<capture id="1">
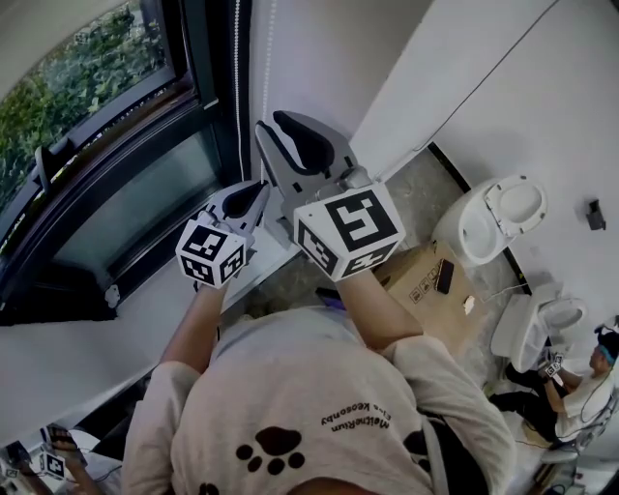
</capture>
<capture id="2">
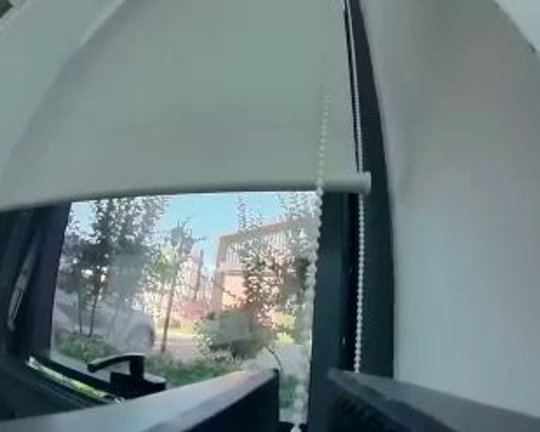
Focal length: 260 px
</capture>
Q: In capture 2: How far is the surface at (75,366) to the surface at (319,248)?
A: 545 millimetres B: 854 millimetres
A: A
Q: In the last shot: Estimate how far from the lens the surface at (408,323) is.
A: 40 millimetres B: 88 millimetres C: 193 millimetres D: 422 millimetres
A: C
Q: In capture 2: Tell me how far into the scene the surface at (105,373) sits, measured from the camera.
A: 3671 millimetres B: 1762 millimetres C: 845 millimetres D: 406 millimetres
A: D
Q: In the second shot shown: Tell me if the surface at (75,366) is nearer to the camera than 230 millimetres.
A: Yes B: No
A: B
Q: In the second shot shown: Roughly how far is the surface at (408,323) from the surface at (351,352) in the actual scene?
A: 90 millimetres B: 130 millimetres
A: A
